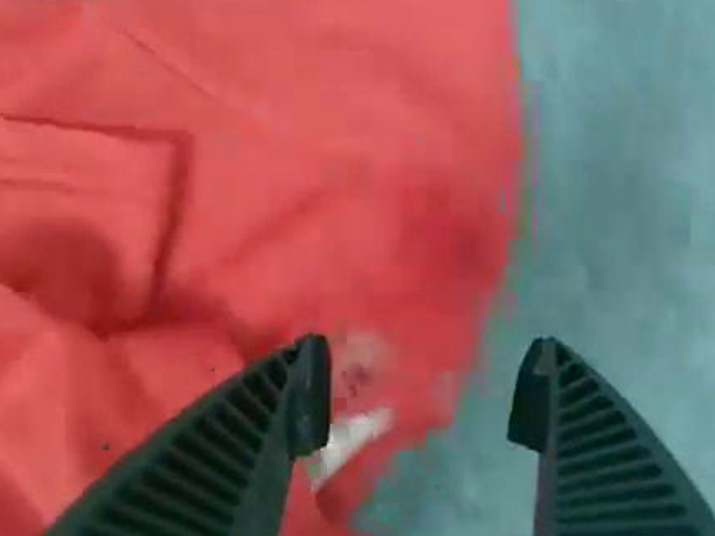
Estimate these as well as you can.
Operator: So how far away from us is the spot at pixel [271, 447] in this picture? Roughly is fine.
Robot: About 4 in from the camera.
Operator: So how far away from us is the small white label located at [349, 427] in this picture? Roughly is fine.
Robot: About 9 in from the camera.
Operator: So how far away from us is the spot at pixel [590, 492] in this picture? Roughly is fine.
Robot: About 4 in from the camera.
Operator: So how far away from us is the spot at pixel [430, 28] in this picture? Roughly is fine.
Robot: About 9 in from the camera.
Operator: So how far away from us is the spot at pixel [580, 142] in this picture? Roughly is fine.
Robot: About 9 in from the camera.
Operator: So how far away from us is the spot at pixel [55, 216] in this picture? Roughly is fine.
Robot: About 8 in from the camera.
